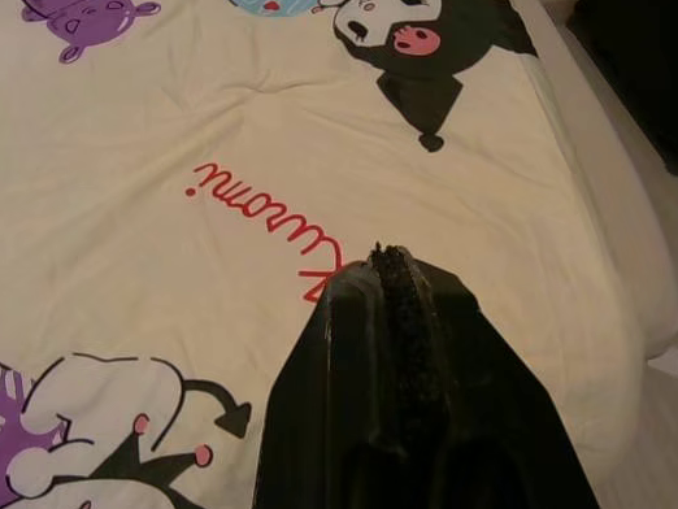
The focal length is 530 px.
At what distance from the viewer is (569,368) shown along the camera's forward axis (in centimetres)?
32.7

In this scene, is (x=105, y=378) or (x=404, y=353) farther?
(x=105, y=378)

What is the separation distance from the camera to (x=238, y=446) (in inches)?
11.51

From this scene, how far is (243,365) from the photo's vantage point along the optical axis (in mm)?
309

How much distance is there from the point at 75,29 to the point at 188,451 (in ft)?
1.167

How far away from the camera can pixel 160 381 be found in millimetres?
303

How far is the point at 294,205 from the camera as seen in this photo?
14.25 inches

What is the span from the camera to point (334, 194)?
1.205 ft

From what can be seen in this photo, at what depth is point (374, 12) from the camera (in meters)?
0.452

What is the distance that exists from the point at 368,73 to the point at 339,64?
25mm

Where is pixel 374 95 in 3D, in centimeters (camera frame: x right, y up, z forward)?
(2.7, 12.3, 40.9)

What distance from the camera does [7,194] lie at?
0.359 metres

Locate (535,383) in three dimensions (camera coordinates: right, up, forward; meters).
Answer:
(0.027, -0.018, 0.074)

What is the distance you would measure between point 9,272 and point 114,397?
0.112m

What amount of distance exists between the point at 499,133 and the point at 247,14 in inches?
9.40

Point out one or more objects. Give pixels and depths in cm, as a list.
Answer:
- red lettering [261, 203]: 36.3 cm

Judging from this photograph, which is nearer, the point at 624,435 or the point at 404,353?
the point at 404,353
